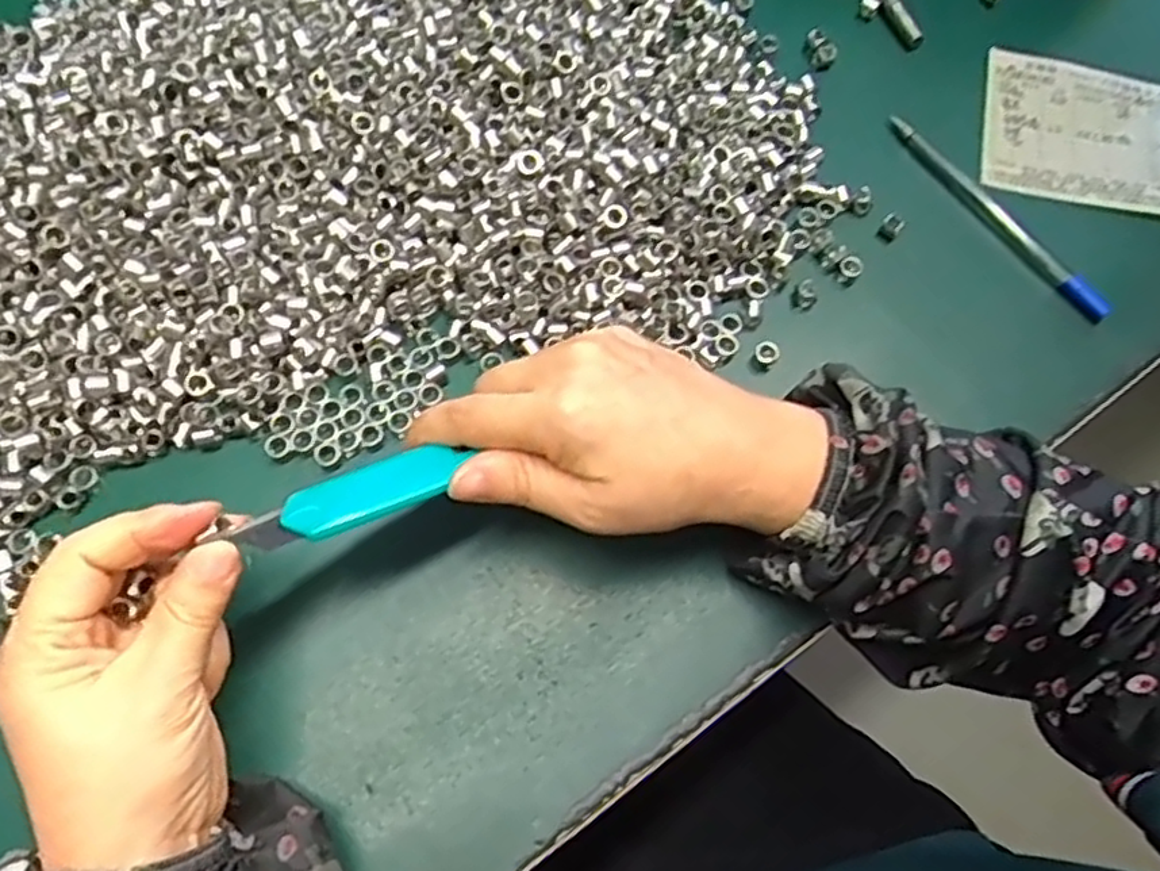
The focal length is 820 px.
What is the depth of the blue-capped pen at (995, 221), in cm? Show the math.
Edges: (889, 119), (1105, 318)
Real span parallel to the image plane ≈ 14.3 cm
Span in pixels = √((1105 - 889)² + (318 - 119)²) = 294 px
Depth = focal length × real span / span in pixels = 820 × 14.3 / 294 = 39.9 cm
